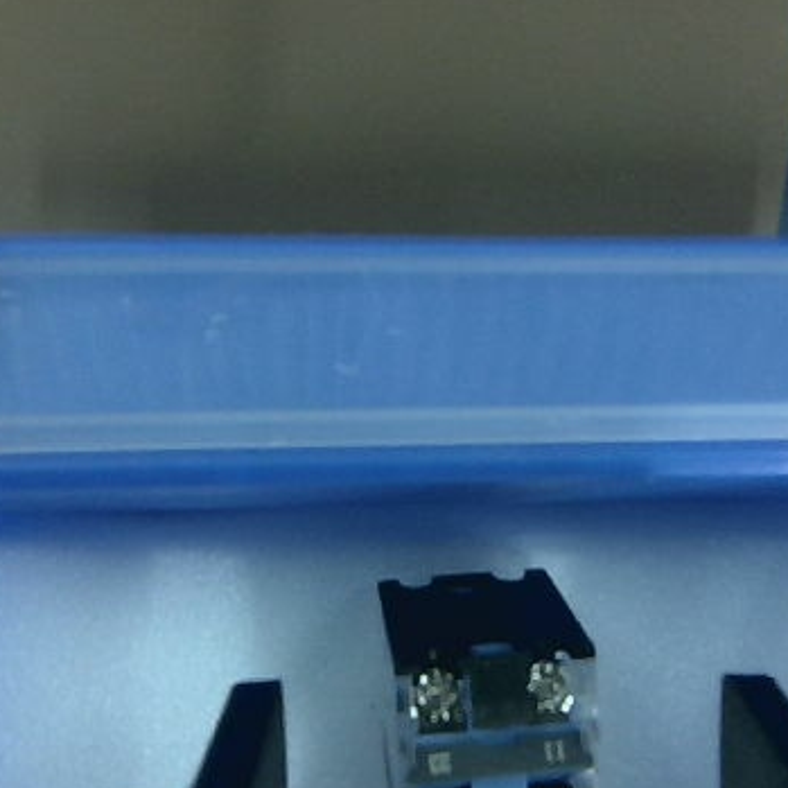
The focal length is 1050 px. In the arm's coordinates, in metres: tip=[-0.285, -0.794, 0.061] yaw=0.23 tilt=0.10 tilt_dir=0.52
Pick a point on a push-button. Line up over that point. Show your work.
Push-button: at (486, 710)
Spot straight below the gripper: (499, 725)
Error right in the picture ≈ -0.002 m
Error up in the picture ≈ 0.004 m
Picture right, in the arm's axes = (cos(yaw), sin(yaw)) = (cos(0.23), sin(0.23)) = (0.974, 0.228)
Picture up, in the arm's axes = (-sin(yaw), cos(yaw)) = (-0.228, 0.974)
Move = error right * picture right + error up * picture up = -0.002 * (0.974, 0.228) + 0.004 * (-0.228, 0.974) = (-0.003, 0.003) m
Target = tip + move = (-0.285, -0.794) + (-0.003, 0.003) = (-0.288, -0.791) m
Length of the move = sqrt((-0.003)^2 + 0.003^2) = 0.004 m
Lined up to begin with (within 0.02 m)? 0.004 < 0.02, so yes
